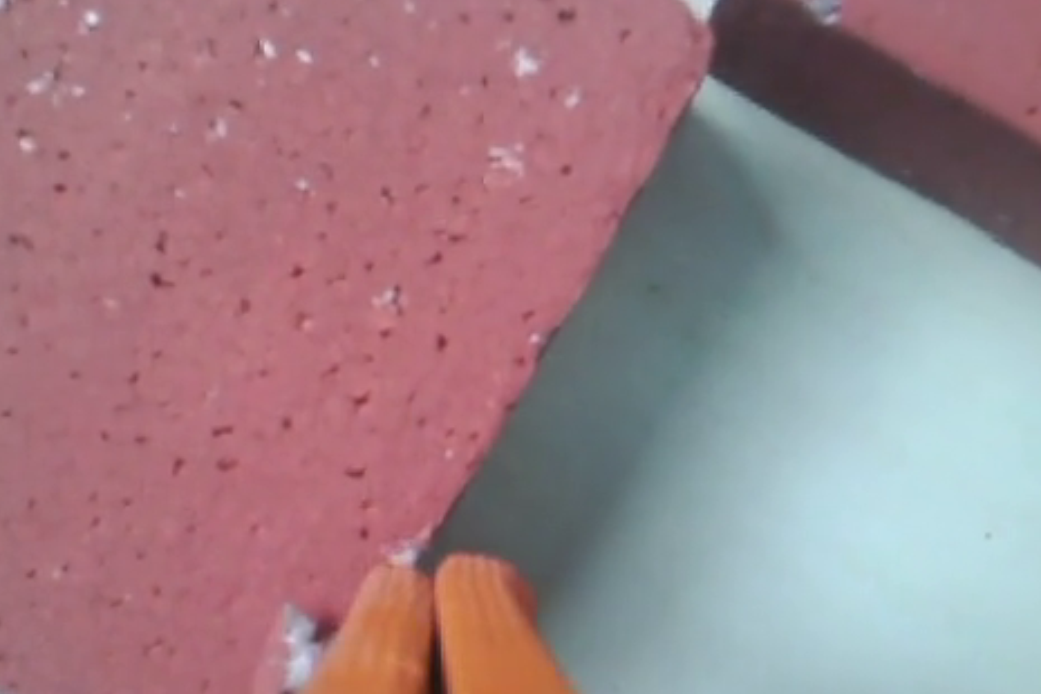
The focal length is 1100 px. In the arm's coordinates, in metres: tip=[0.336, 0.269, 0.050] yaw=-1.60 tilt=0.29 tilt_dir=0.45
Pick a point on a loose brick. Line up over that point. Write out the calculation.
Loose brick: pixel (137, 265)
Spot straight below the gripper: (489, 505)
Gap right in the picture ≈ -0.041 m
Gap up in the picture ≈ 0.040 m
Picture right, in the arm's axes = (cos(yaw), sin(yaw)) = (cos(-1.60), sin(-1.60)) = (-0.029, -1.000)
Picture up, in the arm's axes = (-sin(yaw), cos(yaw)) = (1.000, -0.029)
Move = gap right * picture right + gap up * picture up = -0.041 * (-0.029, -1.000) + 0.040 * (1.000, -0.029) = (0.041, 0.040) m
Target = tip + move = (0.336, 0.269) + (0.041, 0.040) = (0.377, 0.309) m
Length of the move = sqrt(0.041^2 + 0.040^2) = 0.057 m
Lined up before moving (within 0.02 m)? 0.057 >= 0.02, so no
